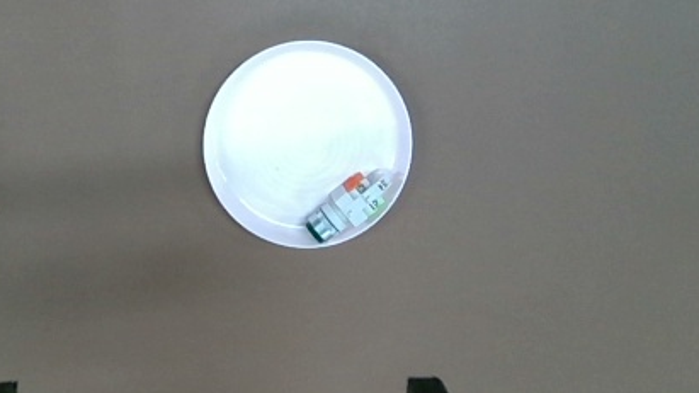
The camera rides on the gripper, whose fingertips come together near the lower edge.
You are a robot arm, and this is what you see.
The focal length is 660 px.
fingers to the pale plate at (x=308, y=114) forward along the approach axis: 438 mm
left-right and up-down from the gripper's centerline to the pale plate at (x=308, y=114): right 61 mm, up 43 mm
